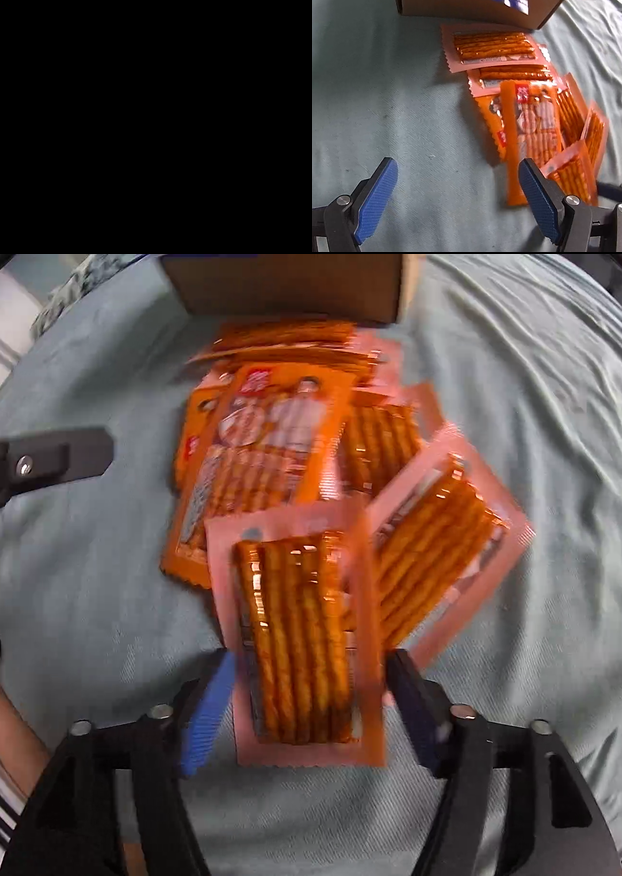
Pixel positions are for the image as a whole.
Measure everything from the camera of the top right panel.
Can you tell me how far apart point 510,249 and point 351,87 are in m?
0.214

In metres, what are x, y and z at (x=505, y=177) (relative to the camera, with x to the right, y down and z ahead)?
(0.035, 0.046, 0.169)

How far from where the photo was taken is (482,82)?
182 mm

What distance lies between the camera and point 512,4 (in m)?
0.129

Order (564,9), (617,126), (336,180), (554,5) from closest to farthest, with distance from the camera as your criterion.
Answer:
(336,180) < (554,5) < (617,126) < (564,9)

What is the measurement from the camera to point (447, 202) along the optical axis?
0.156 meters

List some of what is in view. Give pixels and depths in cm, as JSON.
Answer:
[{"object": "brown cardboard box", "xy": [471, 2], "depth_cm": 17.4}, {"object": "pale blue bedsheet", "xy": [334, 81], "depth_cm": 15.8}]

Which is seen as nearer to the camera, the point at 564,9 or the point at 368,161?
the point at 368,161

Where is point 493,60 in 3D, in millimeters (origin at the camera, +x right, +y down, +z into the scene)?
(27, -65, 188)

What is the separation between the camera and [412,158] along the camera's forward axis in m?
0.159

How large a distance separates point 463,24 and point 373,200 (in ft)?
0.627

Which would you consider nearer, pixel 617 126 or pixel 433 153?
pixel 433 153

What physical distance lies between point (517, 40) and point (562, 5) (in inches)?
5.43

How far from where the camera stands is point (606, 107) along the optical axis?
8.32 inches

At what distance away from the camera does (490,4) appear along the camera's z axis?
6.99 inches

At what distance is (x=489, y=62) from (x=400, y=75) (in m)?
0.089

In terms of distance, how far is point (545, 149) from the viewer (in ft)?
0.564

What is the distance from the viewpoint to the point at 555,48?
214mm
